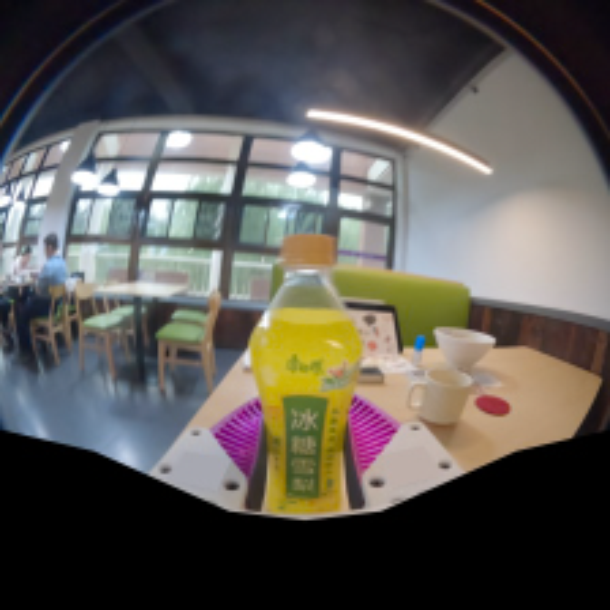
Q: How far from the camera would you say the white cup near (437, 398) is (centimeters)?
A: 29.0 cm
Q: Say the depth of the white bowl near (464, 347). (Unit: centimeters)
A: 51.0 cm
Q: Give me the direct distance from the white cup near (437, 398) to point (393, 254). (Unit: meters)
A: 3.217 m
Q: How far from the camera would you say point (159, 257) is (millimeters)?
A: 2668 mm
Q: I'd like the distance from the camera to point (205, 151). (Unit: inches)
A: 102.9 in
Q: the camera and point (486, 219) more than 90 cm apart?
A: yep
